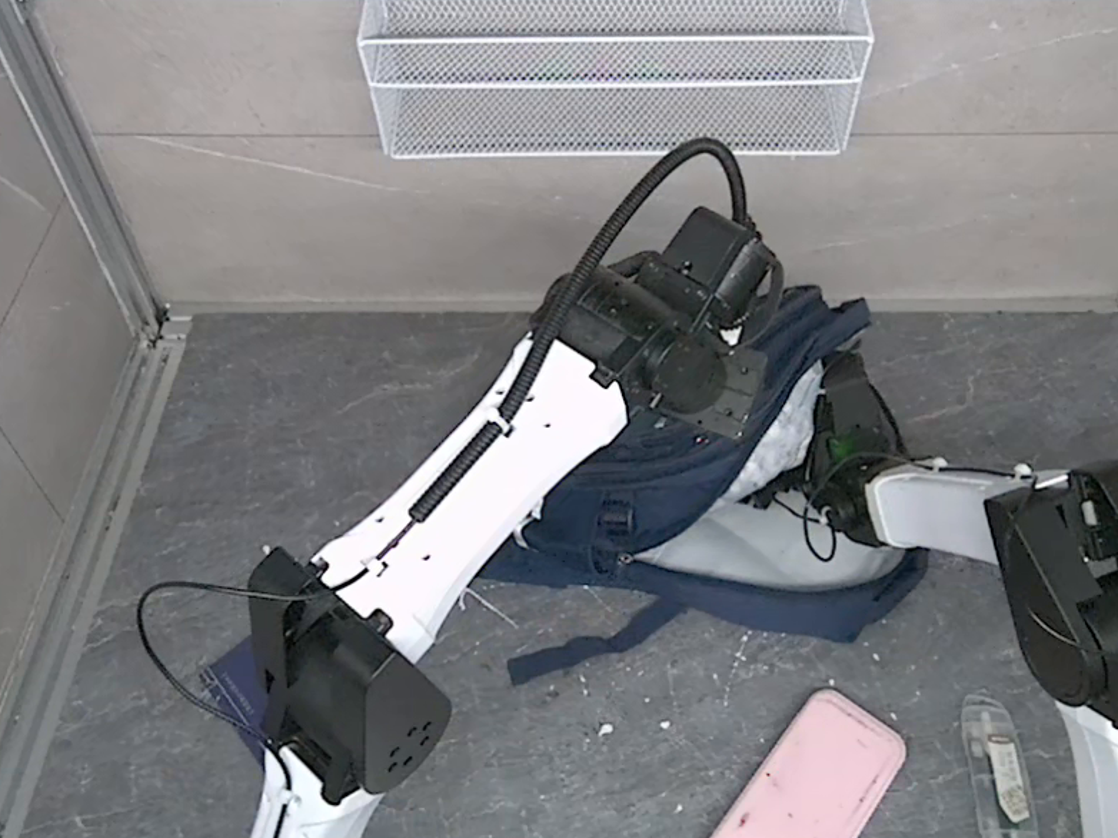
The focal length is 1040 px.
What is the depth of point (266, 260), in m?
1.21
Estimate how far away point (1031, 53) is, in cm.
102.1
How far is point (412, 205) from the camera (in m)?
1.16
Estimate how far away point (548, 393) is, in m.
0.56
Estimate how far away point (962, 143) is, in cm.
110.2
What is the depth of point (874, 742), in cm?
87.5
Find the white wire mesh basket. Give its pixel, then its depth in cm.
(445, 79), 95.6 cm
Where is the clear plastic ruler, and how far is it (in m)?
(1000, 770), 0.871 m
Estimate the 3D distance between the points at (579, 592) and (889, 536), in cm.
32.2
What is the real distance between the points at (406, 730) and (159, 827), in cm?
44.7
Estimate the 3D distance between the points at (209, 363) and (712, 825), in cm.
74.4
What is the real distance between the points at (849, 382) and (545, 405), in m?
0.38
